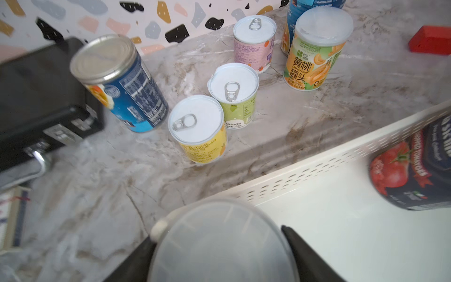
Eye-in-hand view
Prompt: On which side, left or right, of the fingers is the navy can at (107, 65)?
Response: left

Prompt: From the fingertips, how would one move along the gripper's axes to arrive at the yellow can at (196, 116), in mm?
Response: 35 millimeters to the left / 26 millimeters up / 142 millimeters forward

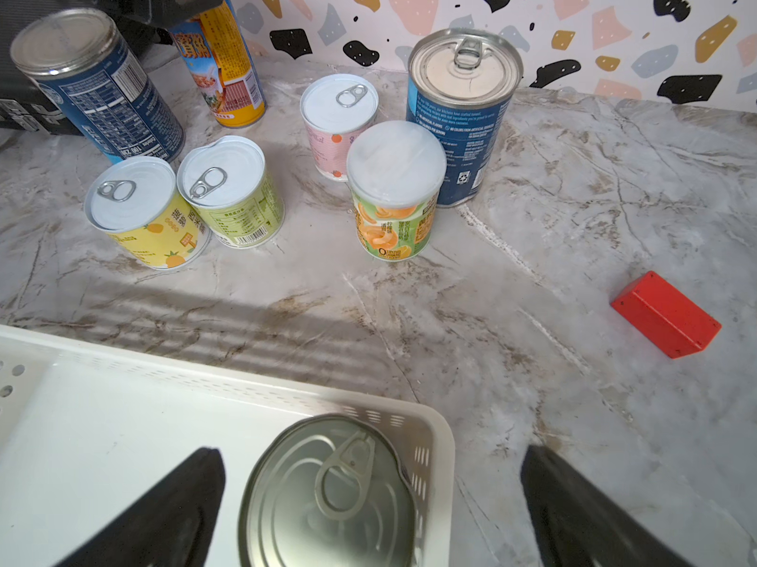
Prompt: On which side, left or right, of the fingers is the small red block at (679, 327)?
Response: right

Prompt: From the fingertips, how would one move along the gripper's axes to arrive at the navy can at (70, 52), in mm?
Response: 259 millimeters to the left / 130 millimeters up / 256 millimeters forward

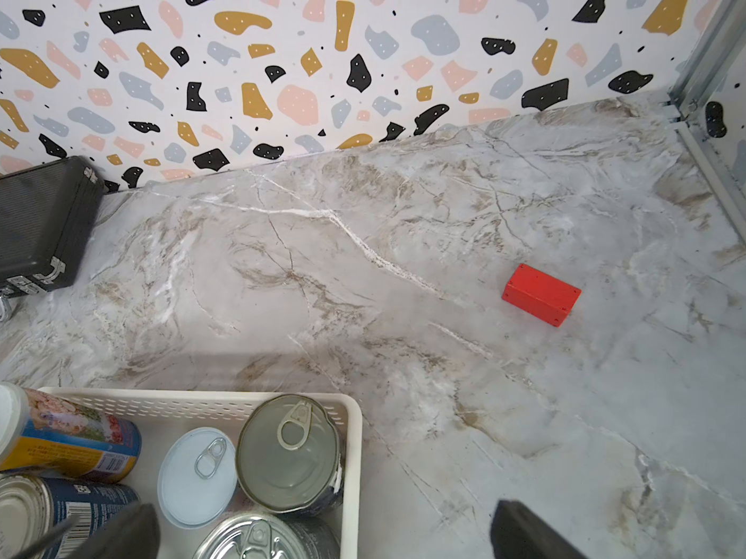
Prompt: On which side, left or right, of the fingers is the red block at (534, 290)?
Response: right

